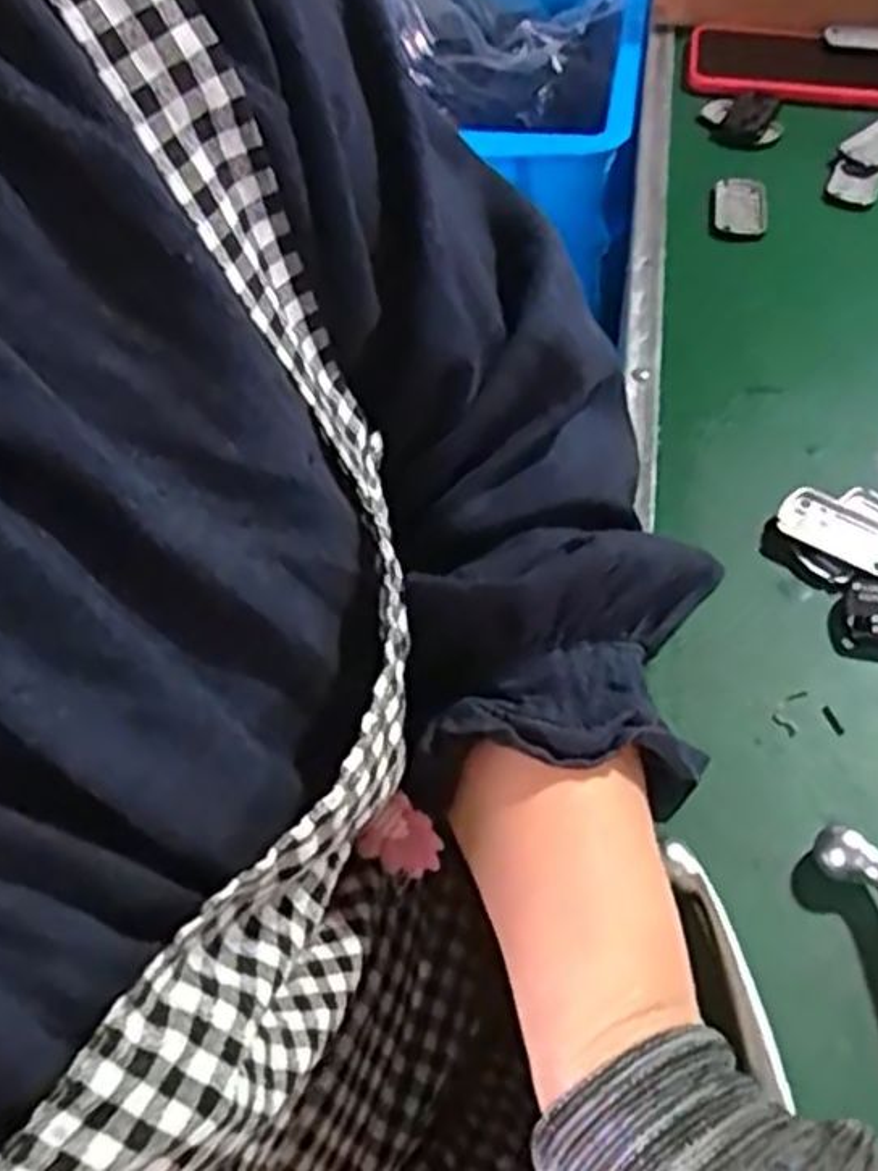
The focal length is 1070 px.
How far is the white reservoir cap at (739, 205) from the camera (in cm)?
60.1
